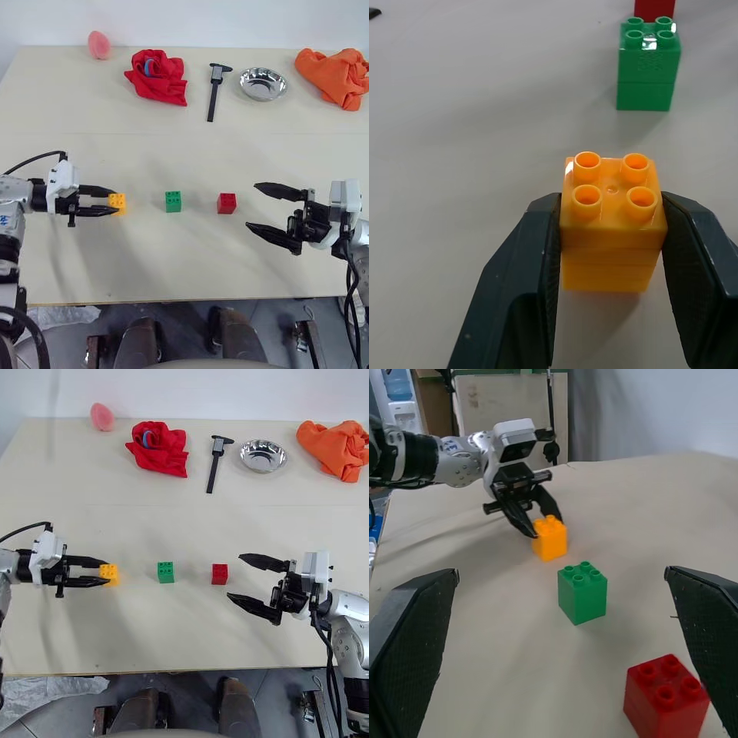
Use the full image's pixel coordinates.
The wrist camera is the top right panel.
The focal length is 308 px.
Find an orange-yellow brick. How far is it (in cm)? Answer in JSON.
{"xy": [611, 221], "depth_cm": 8.6}
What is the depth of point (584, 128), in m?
0.171
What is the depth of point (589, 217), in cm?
8.5
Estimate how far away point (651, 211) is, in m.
0.083
